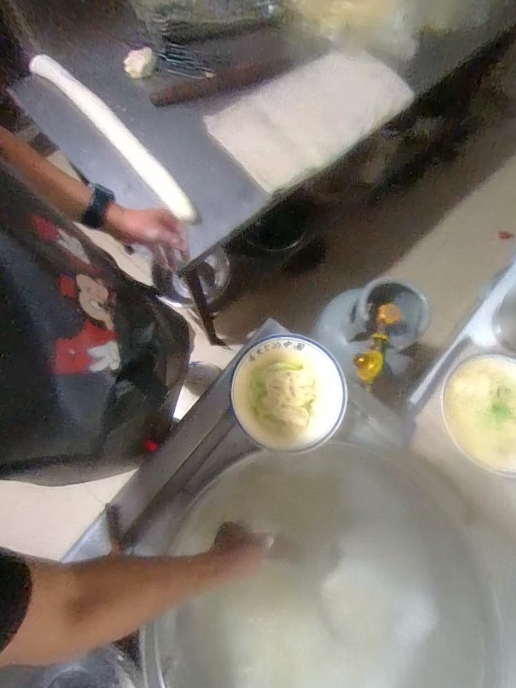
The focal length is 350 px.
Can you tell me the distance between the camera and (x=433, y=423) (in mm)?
688

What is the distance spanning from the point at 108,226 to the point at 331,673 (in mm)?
982

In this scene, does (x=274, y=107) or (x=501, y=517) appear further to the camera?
(x=274, y=107)

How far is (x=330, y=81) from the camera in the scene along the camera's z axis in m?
0.906

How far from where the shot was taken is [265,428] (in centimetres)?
66.9

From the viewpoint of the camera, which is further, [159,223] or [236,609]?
[236,609]

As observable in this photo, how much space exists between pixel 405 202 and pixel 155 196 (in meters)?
0.850

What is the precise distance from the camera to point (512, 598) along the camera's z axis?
2.210ft

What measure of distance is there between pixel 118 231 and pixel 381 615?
3.084 ft

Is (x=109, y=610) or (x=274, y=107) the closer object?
(x=109, y=610)

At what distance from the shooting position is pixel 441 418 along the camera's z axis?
68.3cm

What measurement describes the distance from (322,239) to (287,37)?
2.047ft

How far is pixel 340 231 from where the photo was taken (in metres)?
1.321

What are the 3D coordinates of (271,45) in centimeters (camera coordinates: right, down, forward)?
(3.9, -87.8, 101.6)

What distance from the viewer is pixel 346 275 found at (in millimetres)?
1412

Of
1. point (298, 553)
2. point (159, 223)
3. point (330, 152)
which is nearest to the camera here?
point (159, 223)

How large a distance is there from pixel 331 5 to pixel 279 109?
1.099 ft

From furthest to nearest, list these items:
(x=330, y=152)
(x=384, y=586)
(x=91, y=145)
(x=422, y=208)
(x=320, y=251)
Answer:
1. (x=320, y=251)
2. (x=422, y=208)
3. (x=330, y=152)
4. (x=91, y=145)
5. (x=384, y=586)

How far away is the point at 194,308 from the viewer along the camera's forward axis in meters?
1.245

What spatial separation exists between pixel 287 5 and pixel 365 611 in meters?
1.592

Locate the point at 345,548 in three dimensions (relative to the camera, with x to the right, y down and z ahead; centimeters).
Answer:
(20.7, 48.6, 82.1)

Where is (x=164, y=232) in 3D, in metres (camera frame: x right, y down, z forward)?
(-0.159, -0.190, 0.590)

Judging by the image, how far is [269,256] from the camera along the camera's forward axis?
137.3 centimetres
